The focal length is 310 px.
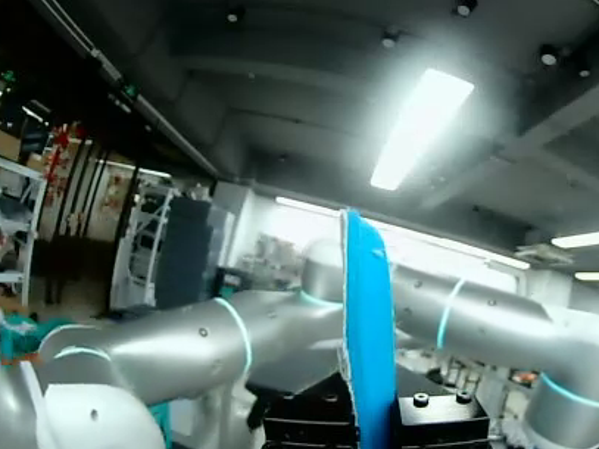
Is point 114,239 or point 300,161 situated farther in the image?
point 300,161

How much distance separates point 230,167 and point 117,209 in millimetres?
1827

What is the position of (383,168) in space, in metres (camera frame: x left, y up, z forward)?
(-0.823, 0.571, 3.016)

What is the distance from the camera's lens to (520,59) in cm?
154.1

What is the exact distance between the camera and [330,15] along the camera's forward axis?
2003 millimetres

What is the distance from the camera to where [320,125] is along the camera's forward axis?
3580mm

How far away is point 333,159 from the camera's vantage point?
4.303 metres

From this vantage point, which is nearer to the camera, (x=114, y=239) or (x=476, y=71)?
(x=476, y=71)

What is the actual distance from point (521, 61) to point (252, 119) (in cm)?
324.2

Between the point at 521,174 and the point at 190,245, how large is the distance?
3204mm

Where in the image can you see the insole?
[367,382]

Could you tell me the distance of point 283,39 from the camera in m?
2.442

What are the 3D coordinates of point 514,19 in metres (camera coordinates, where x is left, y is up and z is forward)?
(-1.198, 1.348, 1.279)

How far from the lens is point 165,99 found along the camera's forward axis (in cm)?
322.8

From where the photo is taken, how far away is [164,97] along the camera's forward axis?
3.194m

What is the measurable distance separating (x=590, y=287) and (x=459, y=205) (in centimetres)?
314.5

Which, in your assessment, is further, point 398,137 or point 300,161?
point 300,161

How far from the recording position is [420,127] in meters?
2.049
